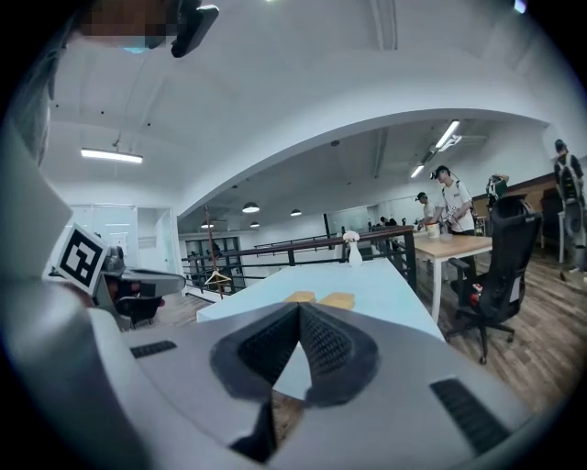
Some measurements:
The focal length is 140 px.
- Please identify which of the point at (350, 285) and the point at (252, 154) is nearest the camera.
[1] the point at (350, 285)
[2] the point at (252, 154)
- [1]
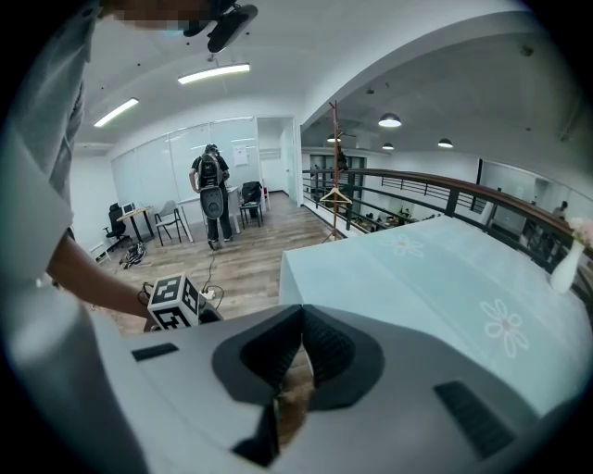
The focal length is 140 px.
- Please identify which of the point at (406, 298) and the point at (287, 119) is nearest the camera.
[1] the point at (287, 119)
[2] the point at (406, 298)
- [2]
